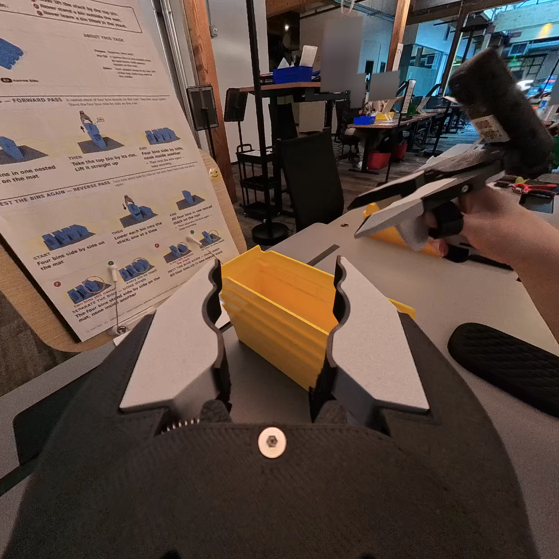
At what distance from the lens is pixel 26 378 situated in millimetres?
1243

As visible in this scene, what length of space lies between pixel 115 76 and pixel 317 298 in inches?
17.26

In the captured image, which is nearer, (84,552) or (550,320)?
(84,552)

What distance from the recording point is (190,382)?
6.6 centimetres

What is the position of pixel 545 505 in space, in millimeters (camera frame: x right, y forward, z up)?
(316, 279, -269)

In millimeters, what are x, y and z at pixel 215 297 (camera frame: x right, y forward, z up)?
(-28, 104, -8)

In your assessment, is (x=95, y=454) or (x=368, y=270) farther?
(x=368, y=270)

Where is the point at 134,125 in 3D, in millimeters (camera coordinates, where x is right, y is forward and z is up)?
(-214, 344, 226)

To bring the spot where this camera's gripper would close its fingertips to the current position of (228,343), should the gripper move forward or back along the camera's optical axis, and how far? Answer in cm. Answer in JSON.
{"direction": "forward", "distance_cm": 33.4}

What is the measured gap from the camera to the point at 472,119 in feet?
0.77

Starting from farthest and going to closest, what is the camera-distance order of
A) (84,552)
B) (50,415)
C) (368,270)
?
(368,270) → (50,415) → (84,552)

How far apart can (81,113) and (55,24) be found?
98 millimetres

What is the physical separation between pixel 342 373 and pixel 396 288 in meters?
0.61

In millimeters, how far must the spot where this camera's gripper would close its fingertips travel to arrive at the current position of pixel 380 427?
110

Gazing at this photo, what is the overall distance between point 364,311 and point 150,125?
0.43 m

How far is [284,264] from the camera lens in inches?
16.40

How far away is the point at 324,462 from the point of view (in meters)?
0.05

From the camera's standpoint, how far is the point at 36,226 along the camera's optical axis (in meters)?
0.28

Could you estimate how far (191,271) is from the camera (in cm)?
41.5

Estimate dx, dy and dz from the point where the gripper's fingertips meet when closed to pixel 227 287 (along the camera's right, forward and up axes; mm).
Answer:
(-85, 232, -27)

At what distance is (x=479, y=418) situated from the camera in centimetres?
5.8

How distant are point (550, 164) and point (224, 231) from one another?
433mm

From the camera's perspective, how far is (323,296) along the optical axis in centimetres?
39.0

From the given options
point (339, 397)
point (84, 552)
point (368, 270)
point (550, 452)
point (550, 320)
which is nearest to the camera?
point (84, 552)

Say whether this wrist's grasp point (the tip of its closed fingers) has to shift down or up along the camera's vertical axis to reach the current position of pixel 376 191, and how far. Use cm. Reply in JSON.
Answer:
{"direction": "up", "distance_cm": 10.6}

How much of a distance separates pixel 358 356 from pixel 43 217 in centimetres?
39.3

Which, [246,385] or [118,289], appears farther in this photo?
[246,385]
